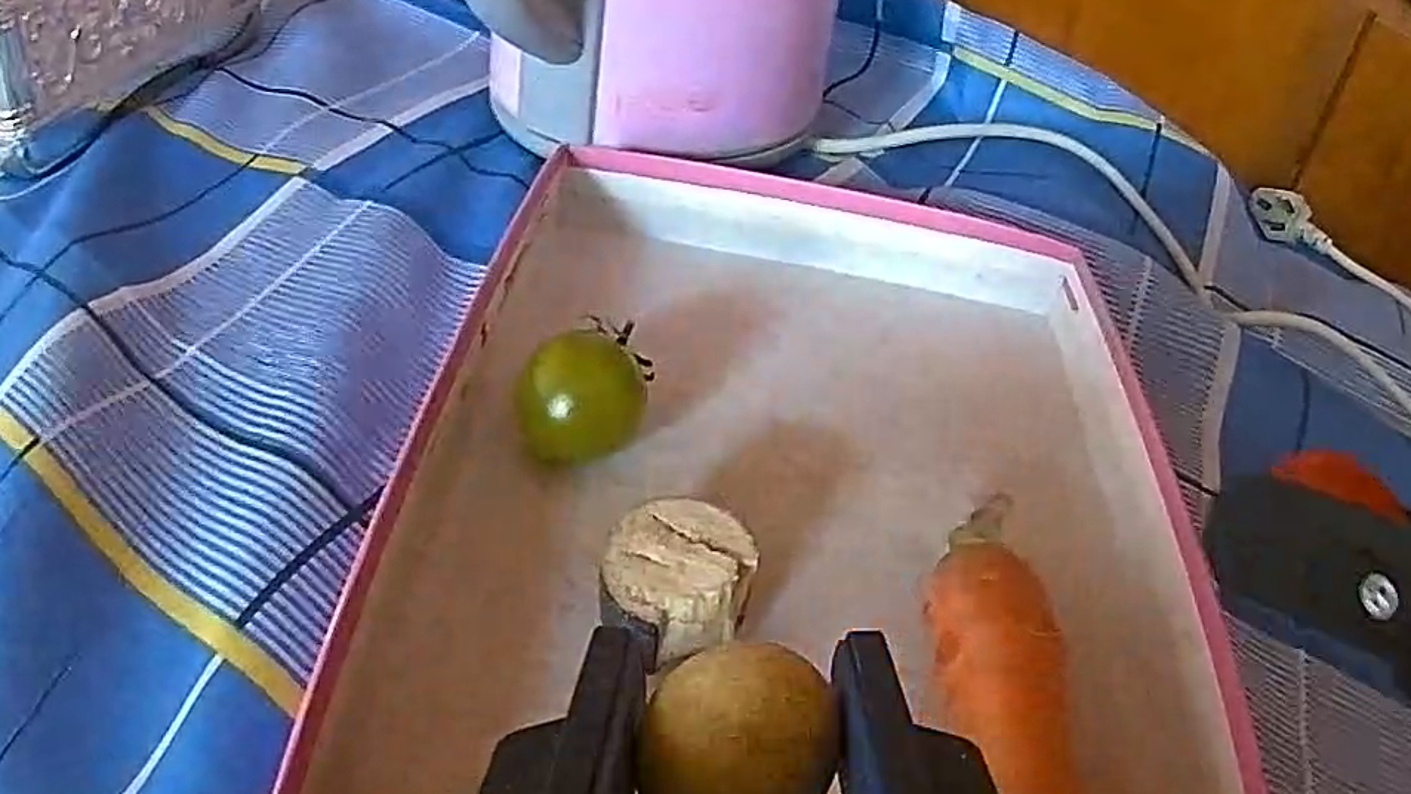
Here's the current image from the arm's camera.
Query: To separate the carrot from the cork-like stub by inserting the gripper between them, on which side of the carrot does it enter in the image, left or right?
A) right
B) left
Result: B
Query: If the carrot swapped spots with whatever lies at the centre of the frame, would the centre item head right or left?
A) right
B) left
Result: A
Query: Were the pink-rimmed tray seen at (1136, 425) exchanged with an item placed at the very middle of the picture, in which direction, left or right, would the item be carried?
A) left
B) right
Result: B
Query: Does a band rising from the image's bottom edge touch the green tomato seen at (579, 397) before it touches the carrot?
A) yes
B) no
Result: B
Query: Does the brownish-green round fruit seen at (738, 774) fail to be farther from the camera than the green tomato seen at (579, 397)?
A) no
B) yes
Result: B
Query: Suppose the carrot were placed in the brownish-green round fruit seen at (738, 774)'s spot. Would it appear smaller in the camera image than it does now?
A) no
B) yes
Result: A
